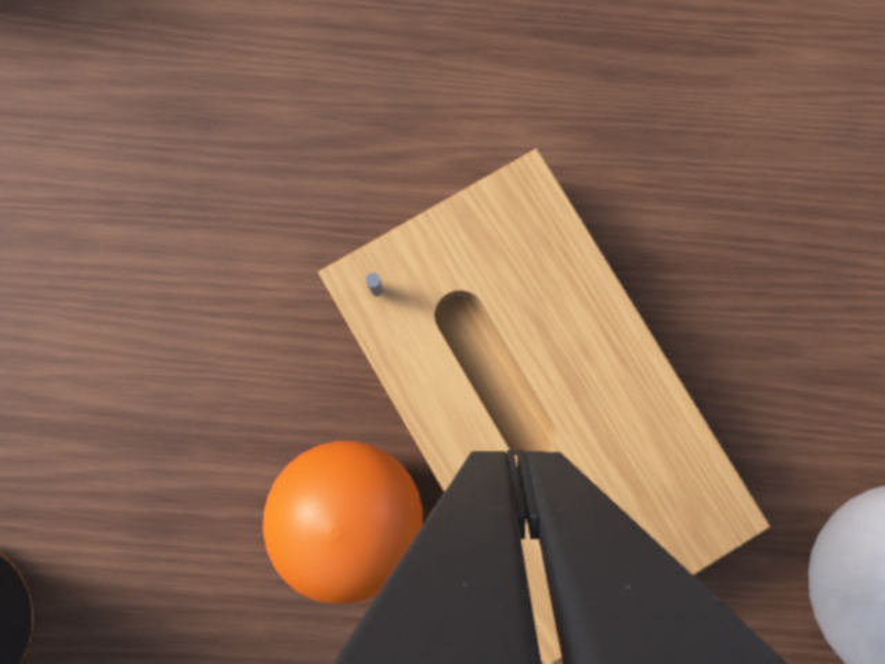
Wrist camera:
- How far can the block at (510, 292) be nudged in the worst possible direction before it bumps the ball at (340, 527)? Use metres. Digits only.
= 0.007
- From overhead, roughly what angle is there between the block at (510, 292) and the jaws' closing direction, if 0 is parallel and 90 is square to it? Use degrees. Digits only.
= 59
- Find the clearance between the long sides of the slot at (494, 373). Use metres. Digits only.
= 0.016
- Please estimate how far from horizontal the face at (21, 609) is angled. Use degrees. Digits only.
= 90
